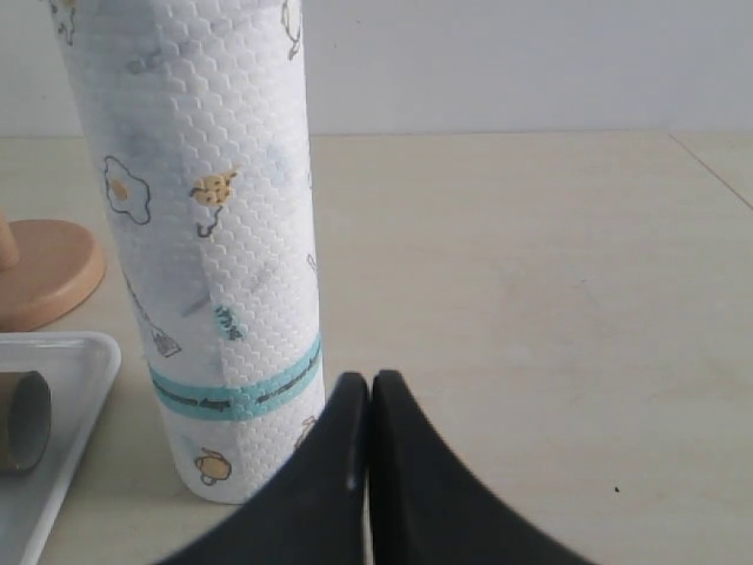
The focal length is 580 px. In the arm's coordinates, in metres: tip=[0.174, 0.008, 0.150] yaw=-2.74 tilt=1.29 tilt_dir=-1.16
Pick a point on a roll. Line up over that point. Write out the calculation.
Roll: pixel (206, 236)
Where the gripper would land: below the picture
Error right in the picture ~ -0.060 m
Error up in the picture ~ 0.094 m
Picture right, in the arm's axes = (cos(yaw), sin(yaw)) = (cos(-2.74), sin(-2.74)) = (-0.920, -0.391)
Picture up, in the arm's axes = (-sin(yaw), cos(yaw)) = (0.391, -0.920)
Move = error right * picture right + error up * picture up = -0.060 * (-0.920, -0.391) + 0.094 * (0.391, -0.920) = (0.092, -0.063) m
Target = tip + move = (0.174, 0.008) + (0.092, -0.063) = (0.266, -0.055) m
Distance to move = sqrt(0.092**2 + (-0.063)**2) = 0.112 m
Lined up before moving (within 0.02 m)? 0.112 >= 0.02, so no
